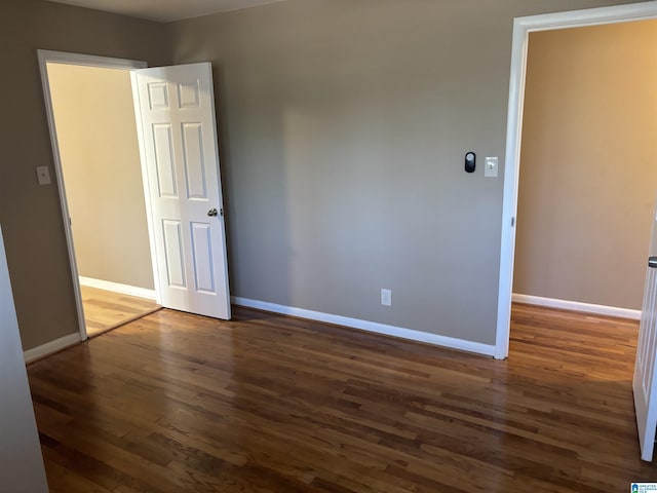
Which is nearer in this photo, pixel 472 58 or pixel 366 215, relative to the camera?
pixel 472 58

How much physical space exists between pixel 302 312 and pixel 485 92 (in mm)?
2154

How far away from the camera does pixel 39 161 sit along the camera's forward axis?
3.20 m

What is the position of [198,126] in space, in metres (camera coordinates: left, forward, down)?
(1.00, 3.62, -0.92)

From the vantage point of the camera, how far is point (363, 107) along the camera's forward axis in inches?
127

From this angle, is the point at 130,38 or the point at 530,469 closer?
the point at 530,469

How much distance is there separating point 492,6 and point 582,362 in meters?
2.28

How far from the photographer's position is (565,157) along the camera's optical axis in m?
3.77

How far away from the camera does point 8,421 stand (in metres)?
1.55

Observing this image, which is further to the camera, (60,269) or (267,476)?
(60,269)

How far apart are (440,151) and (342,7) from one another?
119 cm

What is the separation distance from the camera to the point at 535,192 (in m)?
3.94

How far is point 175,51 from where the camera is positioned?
3.95 m

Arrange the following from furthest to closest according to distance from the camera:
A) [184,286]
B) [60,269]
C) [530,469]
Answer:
[184,286] > [60,269] > [530,469]

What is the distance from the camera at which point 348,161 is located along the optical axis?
3.39 metres

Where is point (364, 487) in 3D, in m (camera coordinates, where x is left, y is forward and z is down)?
(-0.16, 2.02, 1.03)

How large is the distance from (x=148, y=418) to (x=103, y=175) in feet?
8.80

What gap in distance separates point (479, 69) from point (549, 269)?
199 cm

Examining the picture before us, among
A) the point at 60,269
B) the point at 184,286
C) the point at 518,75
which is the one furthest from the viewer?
the point at 184,286

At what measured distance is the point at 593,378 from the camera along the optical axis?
2.86 m

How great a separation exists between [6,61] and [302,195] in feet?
6.87

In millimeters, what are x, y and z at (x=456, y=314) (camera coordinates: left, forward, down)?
(-879, 3240, 470)

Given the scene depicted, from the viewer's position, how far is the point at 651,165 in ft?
11.4
